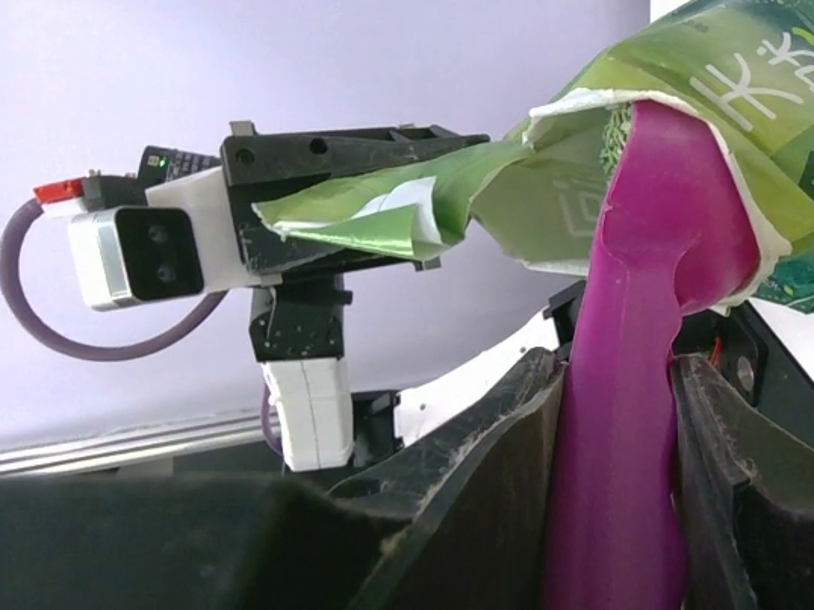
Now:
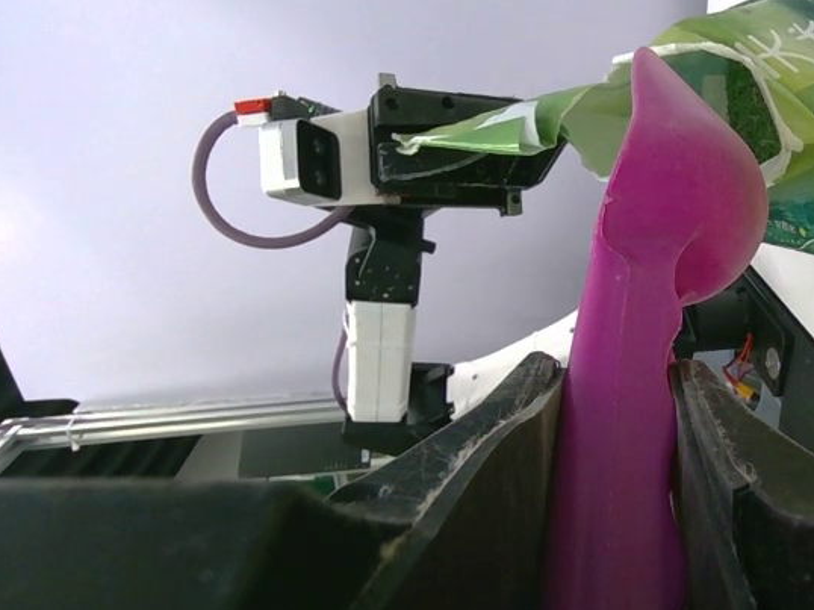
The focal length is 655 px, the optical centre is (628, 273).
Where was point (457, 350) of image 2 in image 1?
[397, 358]
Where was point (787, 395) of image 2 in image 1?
[763, 410]
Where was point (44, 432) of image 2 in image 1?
out of view
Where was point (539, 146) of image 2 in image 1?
[439, 243]
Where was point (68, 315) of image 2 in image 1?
out of view
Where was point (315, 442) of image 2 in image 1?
[251, 470]
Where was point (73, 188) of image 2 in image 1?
out of view
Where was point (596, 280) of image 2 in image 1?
moved
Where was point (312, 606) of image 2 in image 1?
on the gripper
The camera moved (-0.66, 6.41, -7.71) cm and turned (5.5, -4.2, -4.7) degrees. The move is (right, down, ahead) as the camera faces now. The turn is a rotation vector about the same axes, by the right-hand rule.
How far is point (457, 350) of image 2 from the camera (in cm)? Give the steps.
In image 1: (397, 358)
Lens distortion: small
Without the rotation = (397, 358) rotated by (-5.5, 4.2, 4.7) degrees = (438, 403)
Shift in y = 403 - 350 = 53 px
Pixels from centre = 403 - 273 = 130 px
Depth = (focal length × move down - pixels from centre × move ahead) / shift = (655 × 6.41 - 130 × (-7.71)) / 53 = (4198.55 - (-1002.3)) / 53 = 5200.85 / 53 = 98.1 cm
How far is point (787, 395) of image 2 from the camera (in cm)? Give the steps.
In image 1: (763, 410)
Lens distortion: small
Without the rotation = (763, 410) rotated by (-5.5, 4.2, 4.7) degrees = (803, 493)
Shift in y = 493 - 395 = 98 px
Pixels from centre = 493 - 273 = 220 px
Depth = (focal length × move down - pixels from centre × move ahead) / shift = (655 × 6.41 - 220 × (-7.71)) / 98 = (4198.55 - (-1696.2)) / 98 = 5894.75 / 98 = 60.2 cm
